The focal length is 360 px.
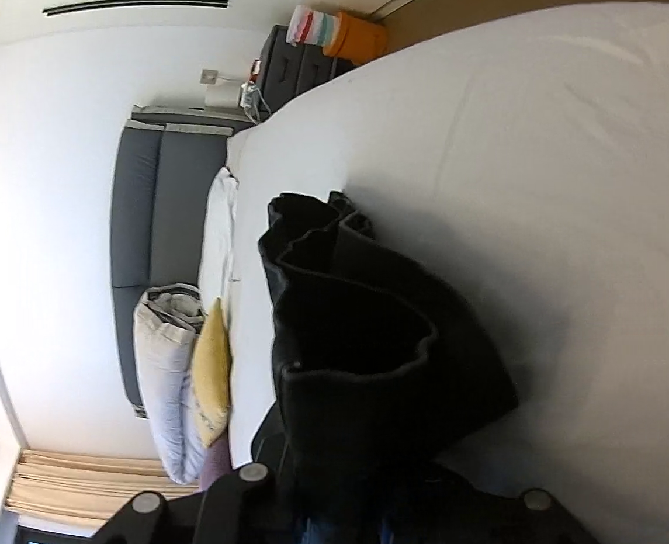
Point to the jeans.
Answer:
(368, 349)

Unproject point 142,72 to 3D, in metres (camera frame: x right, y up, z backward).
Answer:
(-1.014, 1.097, -1.509)

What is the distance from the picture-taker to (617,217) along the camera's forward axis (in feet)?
0.194

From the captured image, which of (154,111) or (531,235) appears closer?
(531,235)

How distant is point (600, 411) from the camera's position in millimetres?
59

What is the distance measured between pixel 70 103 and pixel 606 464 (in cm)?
228.1

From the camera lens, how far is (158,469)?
216.3 cm

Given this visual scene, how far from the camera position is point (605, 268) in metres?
0.063

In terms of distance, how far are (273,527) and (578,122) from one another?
117 millimetres

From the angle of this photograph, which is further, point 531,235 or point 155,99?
point 155,99

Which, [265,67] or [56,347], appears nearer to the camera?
[265,67]

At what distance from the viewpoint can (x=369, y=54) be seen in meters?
1.227

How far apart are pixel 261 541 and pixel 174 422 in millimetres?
1630

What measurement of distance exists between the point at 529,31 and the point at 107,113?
6.853 ft

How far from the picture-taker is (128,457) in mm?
2116

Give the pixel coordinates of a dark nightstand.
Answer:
[297, 66]

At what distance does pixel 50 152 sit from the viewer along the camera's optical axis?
1.475m

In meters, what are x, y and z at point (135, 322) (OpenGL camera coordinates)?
(-0.943, -0.218, -1.512)

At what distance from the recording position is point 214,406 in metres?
0.878
